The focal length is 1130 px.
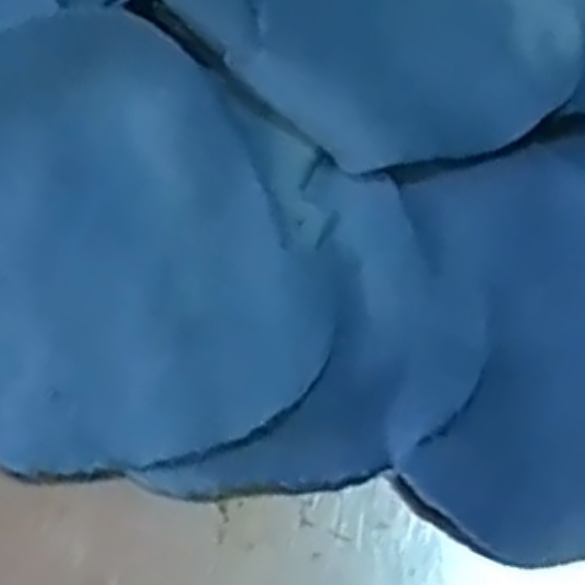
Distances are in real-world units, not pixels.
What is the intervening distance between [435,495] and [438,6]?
0.581 ft

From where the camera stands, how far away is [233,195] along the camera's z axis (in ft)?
1.209

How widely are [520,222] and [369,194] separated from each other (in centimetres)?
5.0

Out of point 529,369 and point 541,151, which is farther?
point 541,151

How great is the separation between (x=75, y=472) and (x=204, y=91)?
13.6 centimetres

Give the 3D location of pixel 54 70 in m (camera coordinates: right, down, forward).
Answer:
(-0.078, -0.073, 0.378)

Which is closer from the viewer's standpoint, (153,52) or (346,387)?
(346,387)

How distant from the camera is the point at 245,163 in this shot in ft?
1.232

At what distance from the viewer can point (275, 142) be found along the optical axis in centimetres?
38.2

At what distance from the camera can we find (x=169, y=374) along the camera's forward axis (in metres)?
0.342

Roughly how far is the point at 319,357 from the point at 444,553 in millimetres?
69

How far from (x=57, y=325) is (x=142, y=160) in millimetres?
60

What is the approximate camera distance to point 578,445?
328 mm

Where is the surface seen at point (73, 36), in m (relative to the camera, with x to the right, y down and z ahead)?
(-0.073, -0.086, 0.384)

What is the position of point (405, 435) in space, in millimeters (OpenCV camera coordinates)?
(33, 42, 331)

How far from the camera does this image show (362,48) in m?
0.390

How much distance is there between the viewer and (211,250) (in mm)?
358

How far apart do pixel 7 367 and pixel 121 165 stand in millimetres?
73

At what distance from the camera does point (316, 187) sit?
37.5 cm

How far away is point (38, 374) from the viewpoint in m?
0.351
